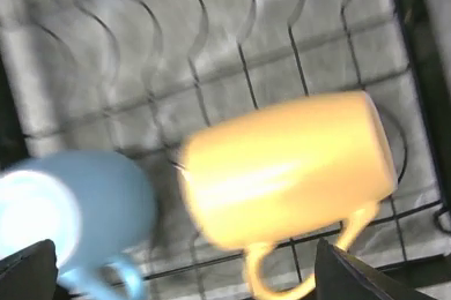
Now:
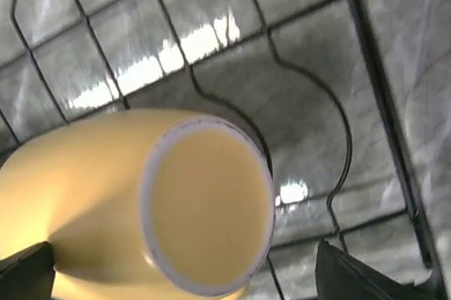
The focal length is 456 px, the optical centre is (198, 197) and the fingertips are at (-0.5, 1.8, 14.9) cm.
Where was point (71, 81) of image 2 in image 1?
[222, 104]
